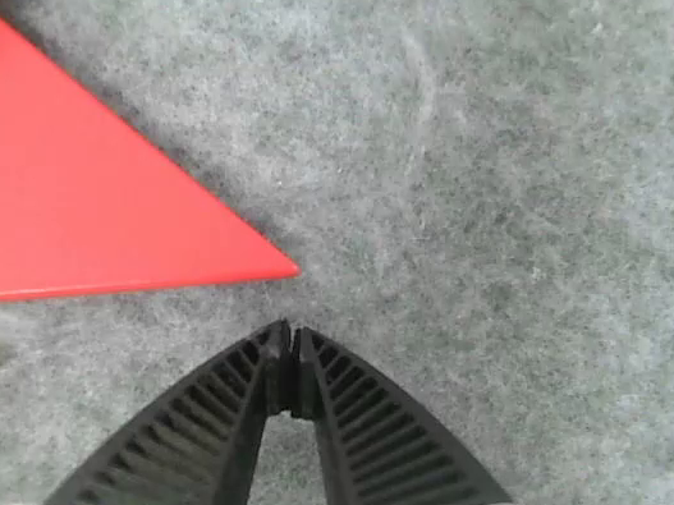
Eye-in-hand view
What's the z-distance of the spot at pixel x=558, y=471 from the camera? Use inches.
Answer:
5.6 in or so.
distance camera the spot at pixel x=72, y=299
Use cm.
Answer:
The depth is 13.1 cm.
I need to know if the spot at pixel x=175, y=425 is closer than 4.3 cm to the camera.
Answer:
no
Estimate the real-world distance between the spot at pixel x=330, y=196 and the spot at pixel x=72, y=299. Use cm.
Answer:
My estimate is 6.4 cm.
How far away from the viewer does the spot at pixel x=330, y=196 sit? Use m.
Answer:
0.141 m, roughly.
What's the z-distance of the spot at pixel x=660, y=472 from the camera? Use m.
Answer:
Approximately 0.146 m.
